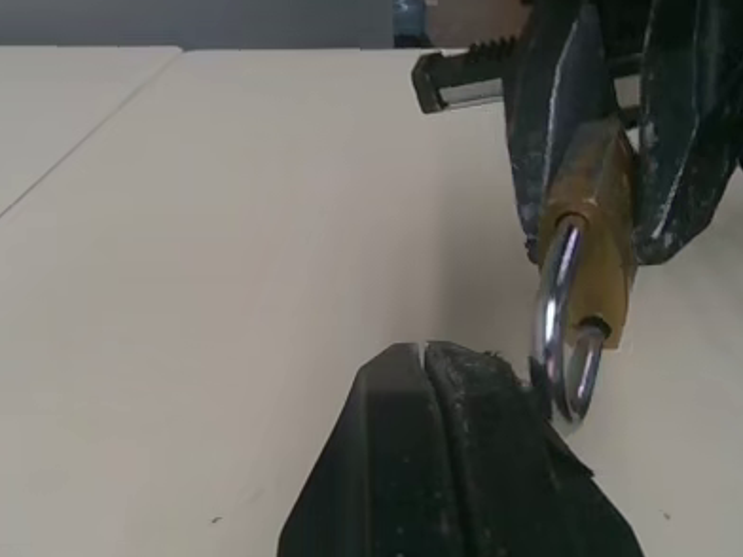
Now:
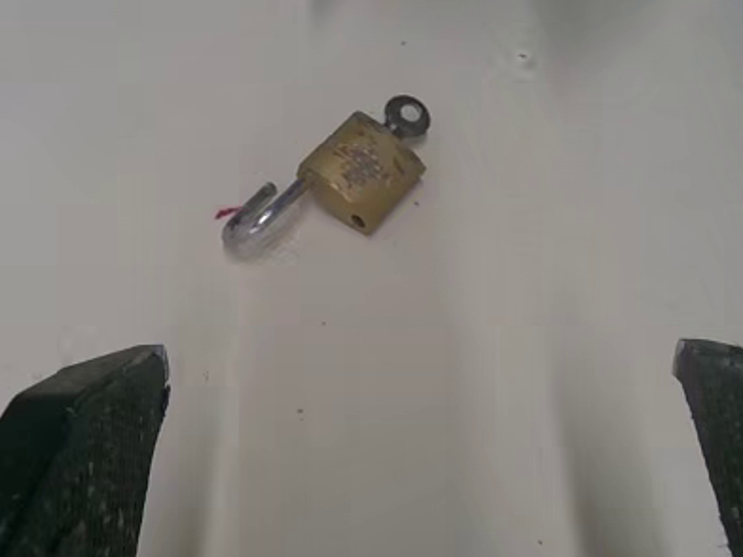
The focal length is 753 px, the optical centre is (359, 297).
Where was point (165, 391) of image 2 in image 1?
on the gripper
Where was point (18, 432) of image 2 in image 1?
on the gripper
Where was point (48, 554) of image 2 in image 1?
on the gripper
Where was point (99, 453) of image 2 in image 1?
on the gripper
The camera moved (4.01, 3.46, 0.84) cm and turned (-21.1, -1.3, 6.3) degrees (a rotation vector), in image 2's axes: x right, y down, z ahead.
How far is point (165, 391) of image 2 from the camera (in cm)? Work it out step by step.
Match in image 1: it moves with the camera, so can't triangulate
Depth by eye: about 10.6 cm
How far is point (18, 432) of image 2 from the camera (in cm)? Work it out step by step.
Match in image 1: it moves with the camera, so can't triangulate
Depth by eye: about 7.2 cm
